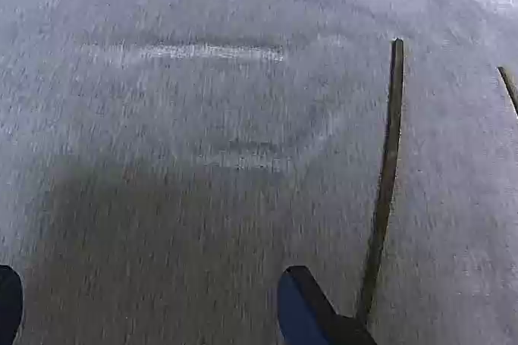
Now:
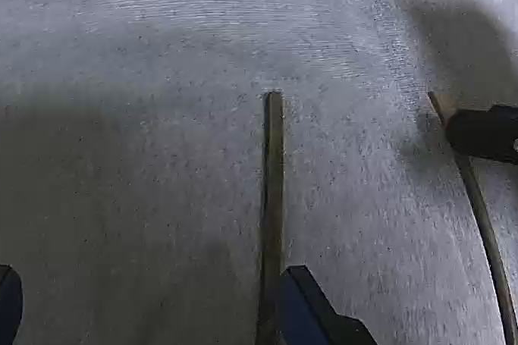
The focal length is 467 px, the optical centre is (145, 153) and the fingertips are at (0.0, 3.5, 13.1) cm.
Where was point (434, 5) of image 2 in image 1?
[509, 24]
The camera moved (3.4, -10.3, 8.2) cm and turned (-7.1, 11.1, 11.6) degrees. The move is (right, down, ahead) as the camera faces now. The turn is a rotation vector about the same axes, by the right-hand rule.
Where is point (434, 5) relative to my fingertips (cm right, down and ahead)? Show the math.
In image 1: (509, 24)
Lens distortion: too large to triangulate
Depth ≈ 21.7 cm
Right of the camera ≈ 16.4 cm
Down from the camera ≈ -8.4 cm
Offset = (right, down, depth) - fingertips = (16.4, -8.4, 21.7) - (0.0, 3.5, 13.1) = (16.4, -11.9, 8.6) cm
Between the fingers? no
